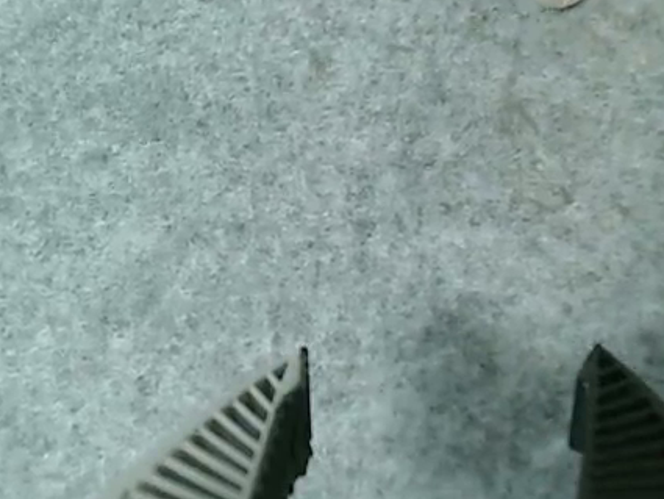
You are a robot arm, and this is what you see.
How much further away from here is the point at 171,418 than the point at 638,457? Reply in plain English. Roughly 7.1 cm.
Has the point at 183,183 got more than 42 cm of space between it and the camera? no
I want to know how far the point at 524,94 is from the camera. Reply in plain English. Around 16.3 cm.
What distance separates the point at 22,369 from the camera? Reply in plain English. About 18.1 cm.
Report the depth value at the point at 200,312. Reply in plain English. The depth is 17.1 cm.
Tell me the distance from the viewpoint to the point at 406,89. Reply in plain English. Close to 17.1 cm.
